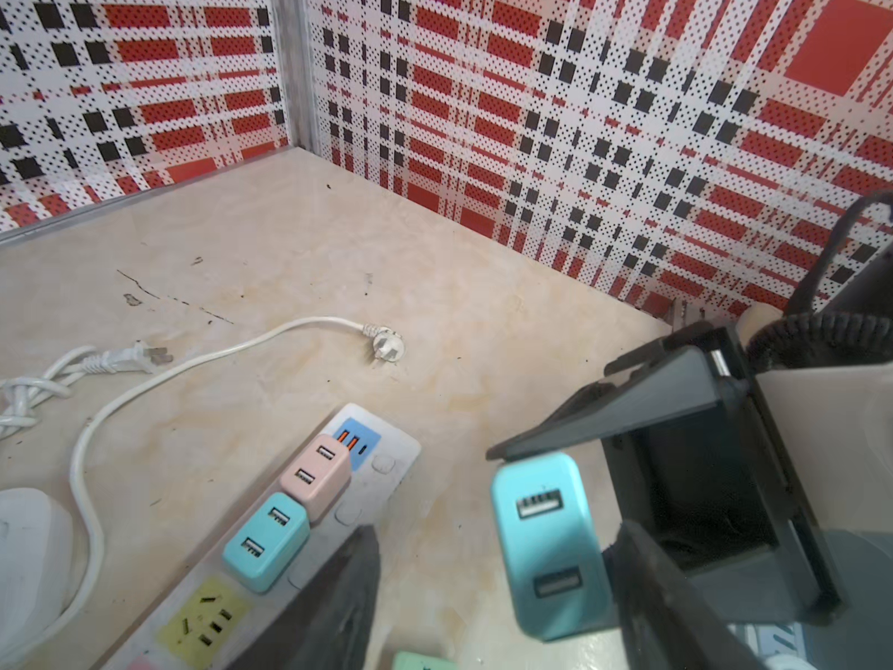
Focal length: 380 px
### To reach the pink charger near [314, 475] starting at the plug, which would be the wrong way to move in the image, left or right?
Right.

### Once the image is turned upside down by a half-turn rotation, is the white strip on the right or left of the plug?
Right.

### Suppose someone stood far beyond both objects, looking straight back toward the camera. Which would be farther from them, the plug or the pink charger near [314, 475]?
The plug.

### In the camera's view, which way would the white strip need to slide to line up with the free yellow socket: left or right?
Left.

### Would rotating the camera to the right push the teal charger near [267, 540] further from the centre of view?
Yes.

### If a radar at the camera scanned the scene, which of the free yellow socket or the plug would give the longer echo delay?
The free yellow socket.

